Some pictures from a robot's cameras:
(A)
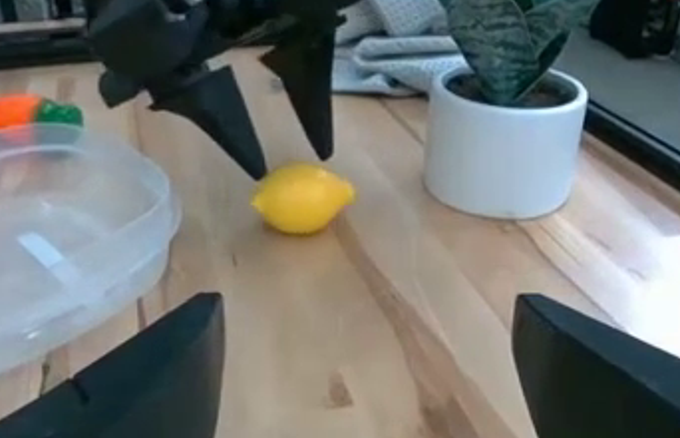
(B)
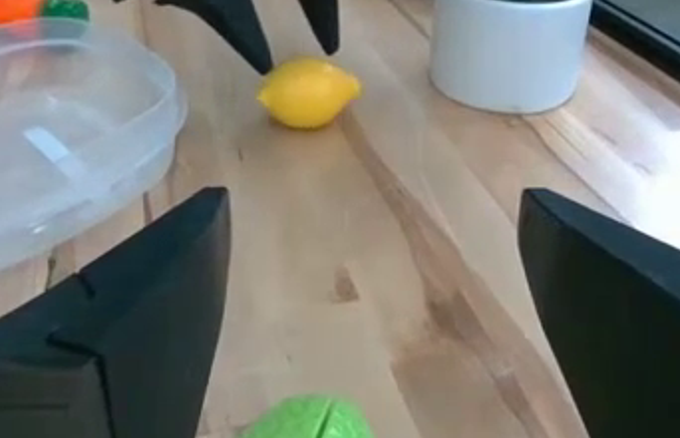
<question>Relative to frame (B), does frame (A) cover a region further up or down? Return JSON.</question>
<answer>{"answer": "up"}</answer>
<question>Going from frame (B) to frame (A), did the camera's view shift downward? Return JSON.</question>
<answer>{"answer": "no"}</answer>
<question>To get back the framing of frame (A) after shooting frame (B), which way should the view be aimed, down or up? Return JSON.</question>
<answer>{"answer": "up"}</answer>
